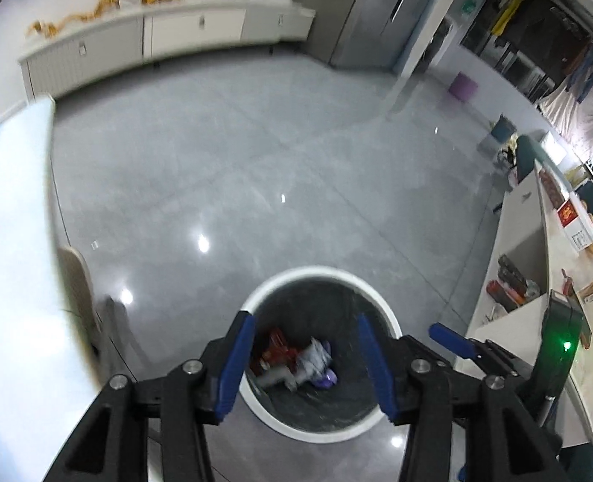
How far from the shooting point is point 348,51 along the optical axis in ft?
4.859

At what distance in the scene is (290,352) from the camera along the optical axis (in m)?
0.459

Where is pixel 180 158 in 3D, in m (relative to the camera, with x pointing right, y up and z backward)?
(-0.384, 0.274, -0.774)

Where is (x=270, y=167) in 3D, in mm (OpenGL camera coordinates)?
(-89, 246, -847)

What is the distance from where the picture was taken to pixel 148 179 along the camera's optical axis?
27.62 inches

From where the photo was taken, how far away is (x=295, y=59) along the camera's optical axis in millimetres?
1522

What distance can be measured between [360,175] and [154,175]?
728mm

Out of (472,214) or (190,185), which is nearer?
(190,185)

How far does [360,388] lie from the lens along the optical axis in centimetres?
37.7

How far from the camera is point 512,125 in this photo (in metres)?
2.002

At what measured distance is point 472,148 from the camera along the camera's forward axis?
164.3cm

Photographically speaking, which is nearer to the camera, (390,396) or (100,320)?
(390,396)

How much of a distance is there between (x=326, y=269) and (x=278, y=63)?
1.568 meters

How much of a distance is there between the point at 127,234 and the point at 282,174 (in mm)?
514

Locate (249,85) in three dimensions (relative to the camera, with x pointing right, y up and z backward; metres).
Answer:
(-0.247, 0.792, -1.150)

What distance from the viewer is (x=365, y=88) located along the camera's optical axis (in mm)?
1538

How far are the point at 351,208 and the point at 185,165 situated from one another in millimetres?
558

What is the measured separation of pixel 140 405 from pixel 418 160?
1.372 m

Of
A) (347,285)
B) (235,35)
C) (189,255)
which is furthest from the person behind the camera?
(235,35)

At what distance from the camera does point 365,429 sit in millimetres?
264

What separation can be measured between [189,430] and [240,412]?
51.2 centimetres

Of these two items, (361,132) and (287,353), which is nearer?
(287,353)

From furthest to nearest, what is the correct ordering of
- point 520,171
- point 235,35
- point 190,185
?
point 520,171 → point 235,35 → point 190,185
